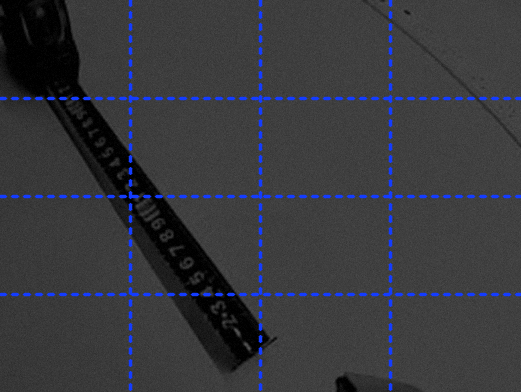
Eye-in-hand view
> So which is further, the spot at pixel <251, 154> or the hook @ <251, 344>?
spot at pixel <251, 154>
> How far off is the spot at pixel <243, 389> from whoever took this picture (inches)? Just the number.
8.3
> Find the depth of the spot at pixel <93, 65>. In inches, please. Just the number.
12.0
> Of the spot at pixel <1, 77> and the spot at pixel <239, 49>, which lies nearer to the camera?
spot at pixel <1, 77>
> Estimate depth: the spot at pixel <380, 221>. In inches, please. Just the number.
11.4
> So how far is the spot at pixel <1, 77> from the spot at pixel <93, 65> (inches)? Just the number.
3.0
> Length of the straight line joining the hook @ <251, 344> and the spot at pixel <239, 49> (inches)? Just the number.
9.6
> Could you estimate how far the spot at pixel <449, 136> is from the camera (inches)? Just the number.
14.0
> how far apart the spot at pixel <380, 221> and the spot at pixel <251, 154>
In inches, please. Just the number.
4.0
